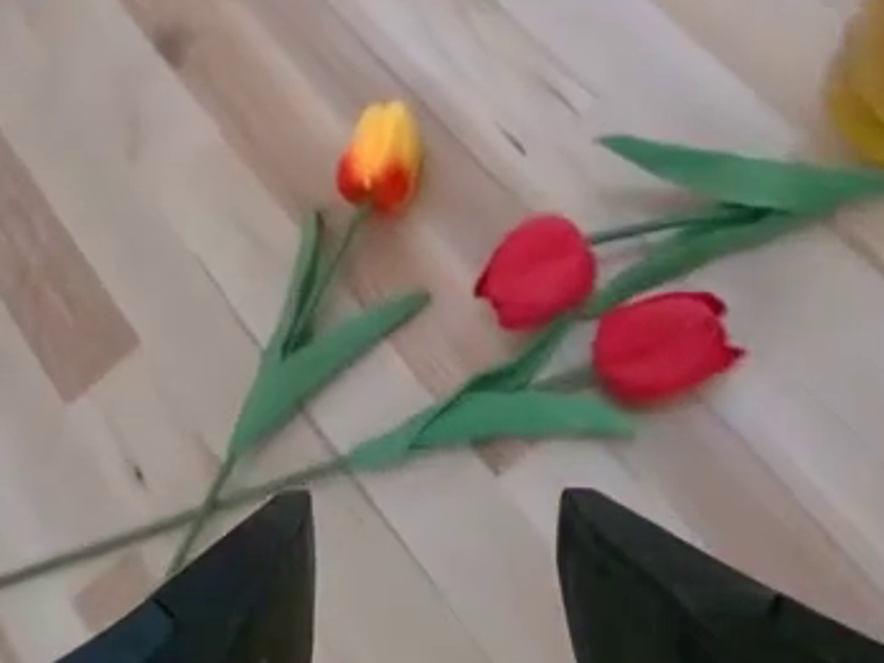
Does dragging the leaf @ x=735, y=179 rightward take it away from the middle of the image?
yes
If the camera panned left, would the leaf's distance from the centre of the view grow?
yes
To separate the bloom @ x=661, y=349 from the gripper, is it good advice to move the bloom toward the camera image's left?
no
